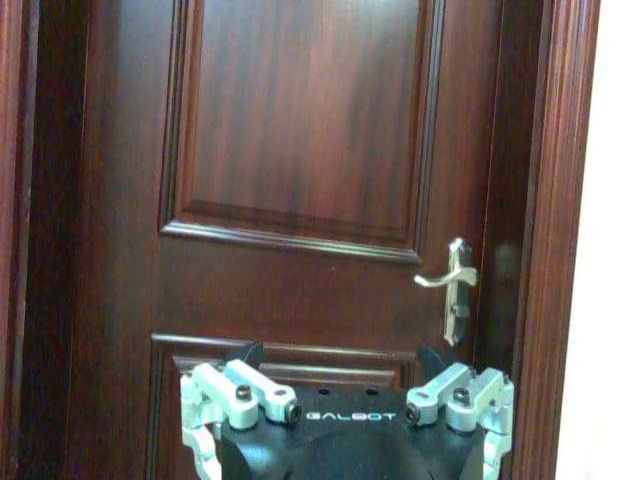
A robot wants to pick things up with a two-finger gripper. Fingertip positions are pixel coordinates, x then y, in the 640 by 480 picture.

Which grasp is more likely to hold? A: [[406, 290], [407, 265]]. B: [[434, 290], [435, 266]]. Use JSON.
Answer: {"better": "B", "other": "off_balance"}

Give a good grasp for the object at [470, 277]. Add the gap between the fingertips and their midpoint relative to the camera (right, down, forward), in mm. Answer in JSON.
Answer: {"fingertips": [[438, 264], [438, 289]], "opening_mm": 33, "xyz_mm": [194, 42, 557]}

